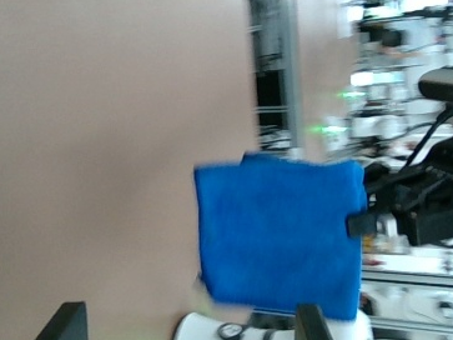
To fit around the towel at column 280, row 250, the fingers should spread 15 centimetres.
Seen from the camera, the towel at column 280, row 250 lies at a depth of 44 centimetres.
